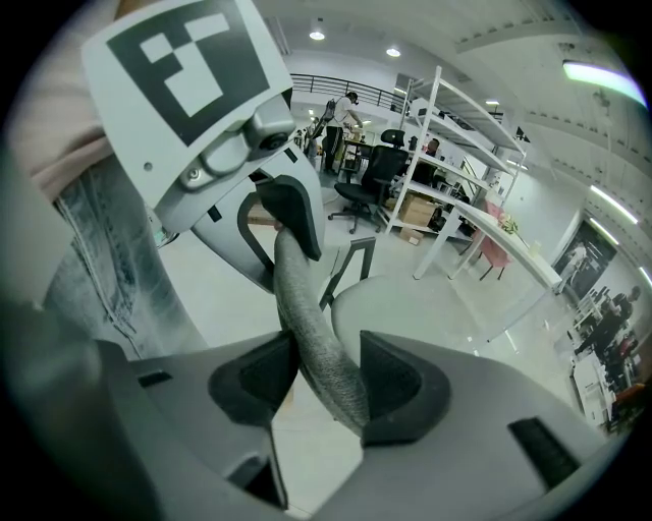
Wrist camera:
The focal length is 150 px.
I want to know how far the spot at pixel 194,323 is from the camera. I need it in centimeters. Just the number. 78.3
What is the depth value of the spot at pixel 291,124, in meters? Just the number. 0.072
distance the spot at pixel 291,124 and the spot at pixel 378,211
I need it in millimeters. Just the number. 2323
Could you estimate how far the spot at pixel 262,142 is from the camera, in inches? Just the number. 2.9
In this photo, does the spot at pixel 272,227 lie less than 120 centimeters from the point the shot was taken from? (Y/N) N
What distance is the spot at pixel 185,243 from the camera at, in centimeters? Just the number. 126.9
